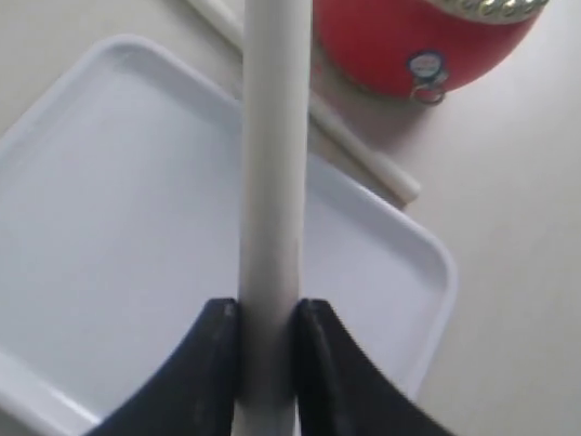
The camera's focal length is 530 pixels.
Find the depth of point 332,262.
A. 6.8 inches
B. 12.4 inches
B
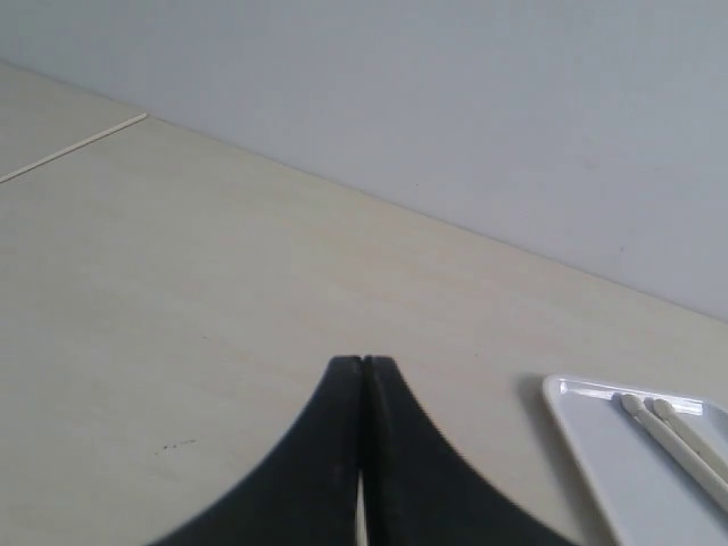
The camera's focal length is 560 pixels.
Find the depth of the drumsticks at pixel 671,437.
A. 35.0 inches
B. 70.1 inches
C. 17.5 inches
C
